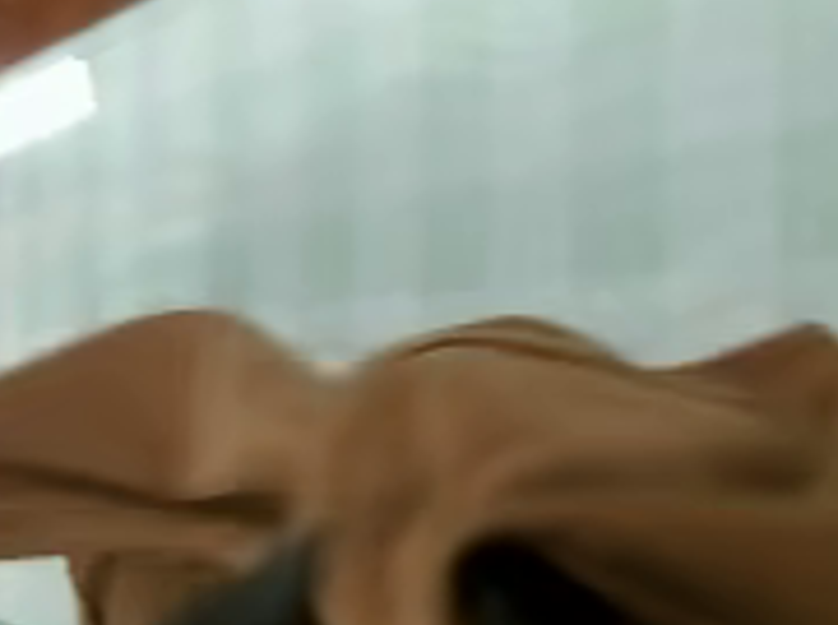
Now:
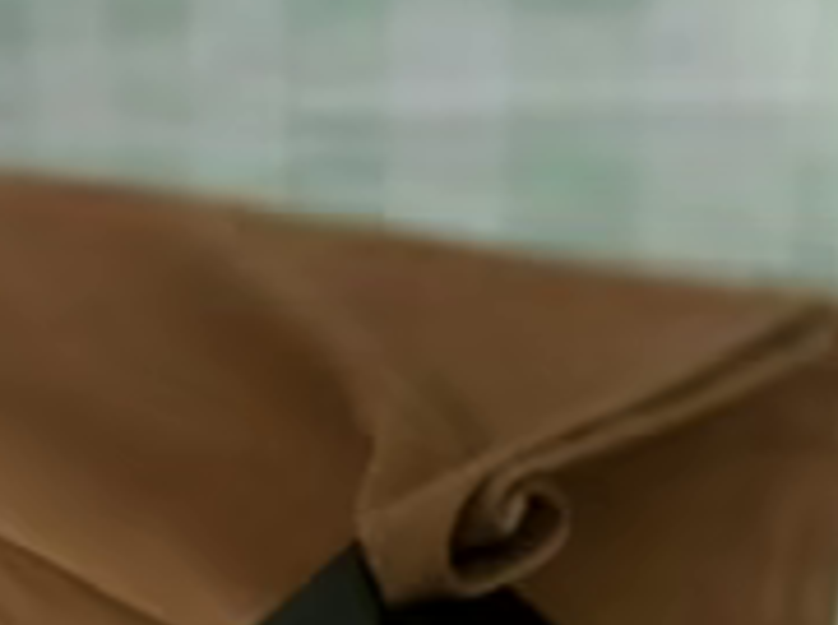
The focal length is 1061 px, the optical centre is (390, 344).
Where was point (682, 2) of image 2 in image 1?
out of view
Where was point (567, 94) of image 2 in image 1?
out of view
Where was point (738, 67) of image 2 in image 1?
out of view
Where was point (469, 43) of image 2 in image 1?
out of view
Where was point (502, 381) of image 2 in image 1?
out of view
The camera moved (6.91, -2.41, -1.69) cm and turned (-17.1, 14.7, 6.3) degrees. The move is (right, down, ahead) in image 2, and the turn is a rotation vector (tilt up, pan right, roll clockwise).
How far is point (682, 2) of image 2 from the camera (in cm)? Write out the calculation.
In image 1: out of view, so can't triangulate
Estimated depth ~ 26.6 cm
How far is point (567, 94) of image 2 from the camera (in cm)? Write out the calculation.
In image 1: out of view, so can't triangulate
Estimated depth ~ 28.4 cm
